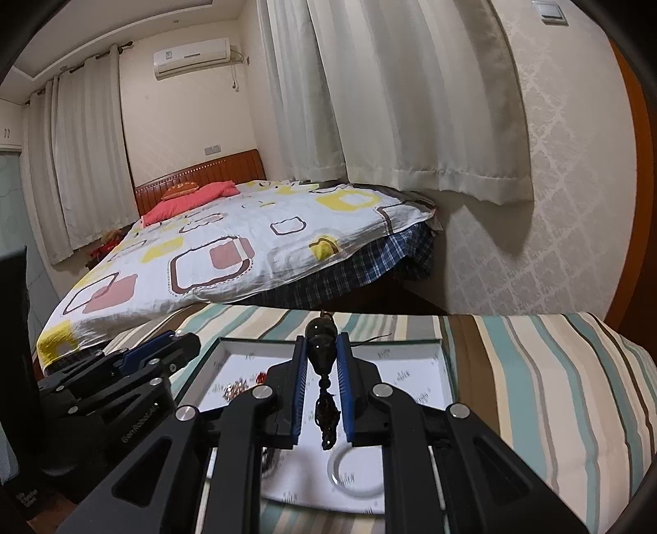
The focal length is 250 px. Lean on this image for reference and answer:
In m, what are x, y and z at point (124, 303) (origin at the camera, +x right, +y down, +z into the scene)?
(-0.533, 0.059, 0.532)

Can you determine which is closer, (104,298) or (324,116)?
(104,298)

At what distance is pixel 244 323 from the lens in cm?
47.6

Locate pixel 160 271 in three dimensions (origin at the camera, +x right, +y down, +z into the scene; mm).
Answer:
(-488, -31, 660)

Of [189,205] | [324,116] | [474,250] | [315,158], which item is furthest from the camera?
[189,205]

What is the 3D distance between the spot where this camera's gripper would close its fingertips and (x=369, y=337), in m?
0.27

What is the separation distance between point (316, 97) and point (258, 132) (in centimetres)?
155.0

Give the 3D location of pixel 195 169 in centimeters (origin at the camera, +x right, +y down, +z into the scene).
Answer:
(-128.0, -115.8, 216.5)

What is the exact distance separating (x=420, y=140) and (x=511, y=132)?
325 millimetres

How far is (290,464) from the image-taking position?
0.697ft

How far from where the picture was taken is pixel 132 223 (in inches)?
76.26

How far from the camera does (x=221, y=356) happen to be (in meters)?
0.37

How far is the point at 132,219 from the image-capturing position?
193.0cm

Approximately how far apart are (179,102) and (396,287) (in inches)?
107.45

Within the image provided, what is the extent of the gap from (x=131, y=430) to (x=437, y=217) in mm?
994

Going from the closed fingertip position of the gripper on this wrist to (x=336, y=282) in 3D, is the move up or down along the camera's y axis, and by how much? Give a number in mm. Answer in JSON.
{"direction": "up", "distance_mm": 35}

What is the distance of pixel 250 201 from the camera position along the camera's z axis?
1386mm

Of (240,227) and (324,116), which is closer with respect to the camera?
(240,227)

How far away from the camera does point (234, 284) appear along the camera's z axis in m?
0.64

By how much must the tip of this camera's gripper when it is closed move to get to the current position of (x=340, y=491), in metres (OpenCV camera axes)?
(0.019, 0.164, 0.049)

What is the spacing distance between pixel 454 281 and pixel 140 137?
9.620ft

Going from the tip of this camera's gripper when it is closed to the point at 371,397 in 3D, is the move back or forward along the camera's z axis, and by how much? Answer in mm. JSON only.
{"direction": "back", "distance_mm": 55}

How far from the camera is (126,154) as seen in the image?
1740 mm

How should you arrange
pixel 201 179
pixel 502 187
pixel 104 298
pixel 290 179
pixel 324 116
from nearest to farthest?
1. pixel 502 187
2. pixel 104 298
3. pixel 324 116
4. pixel 290 179
5. pixel 201 179

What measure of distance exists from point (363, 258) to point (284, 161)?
125.2 centimetres

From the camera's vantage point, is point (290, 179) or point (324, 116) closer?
point (324, 116)

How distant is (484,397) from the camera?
0.23m
